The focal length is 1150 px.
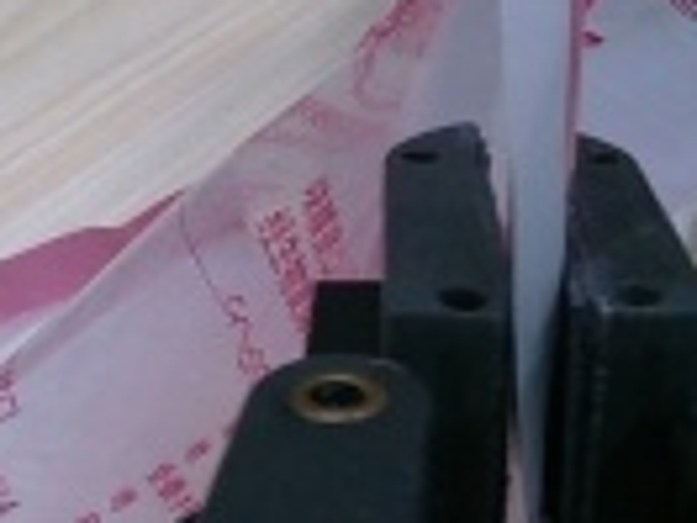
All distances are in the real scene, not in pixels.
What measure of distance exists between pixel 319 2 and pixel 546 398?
225 millimetres

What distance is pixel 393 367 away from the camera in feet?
0.258

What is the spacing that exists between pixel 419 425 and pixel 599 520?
1.9 centimetres

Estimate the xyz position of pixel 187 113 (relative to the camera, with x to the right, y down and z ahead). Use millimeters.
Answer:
(-37, -34, 268)

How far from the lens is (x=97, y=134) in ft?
0.858

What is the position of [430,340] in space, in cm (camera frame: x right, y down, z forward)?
(0.6, 0.6, 8.4)

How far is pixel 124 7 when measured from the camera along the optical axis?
0.290 meters

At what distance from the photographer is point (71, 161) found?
0.838 ft

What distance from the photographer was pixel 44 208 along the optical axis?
246mm

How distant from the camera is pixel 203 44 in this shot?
28.4 centimetres

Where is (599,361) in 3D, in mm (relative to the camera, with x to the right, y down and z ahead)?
(18, 7, 81)

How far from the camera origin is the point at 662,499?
8.2 cm

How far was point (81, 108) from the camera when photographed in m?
0.266

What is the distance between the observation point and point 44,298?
0.739 feet
